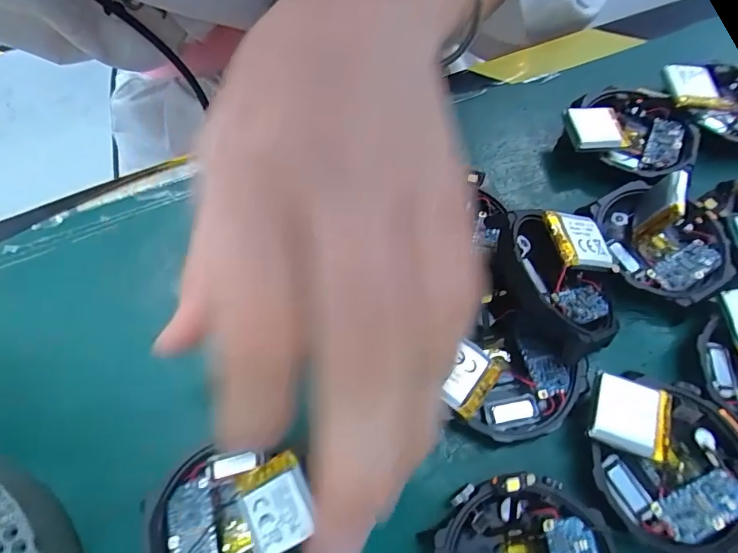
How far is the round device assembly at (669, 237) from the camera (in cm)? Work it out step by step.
Edges: (634, 180), (696, 303)
Actual span ≈ 5.0 cm
Apparent span = √((696 − 634)² + (303 − 180)²) = 138 px
Focal length ≈ 460 px
Distance = focal length × actual span ÷ apparent span = 460 × 5.0 ÷ 138 = 16.7 cm
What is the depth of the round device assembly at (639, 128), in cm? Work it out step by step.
Edges: (563, 113), (698, 150)
Actual span ≈ 6.0 cm
Apparent span = √((698 − 563)² + (150 − 113)²) = 140 px
Distance = focal length × actual span ÷ apparent span = 460 × 6.0 ÷ 140 = 19.7 cm
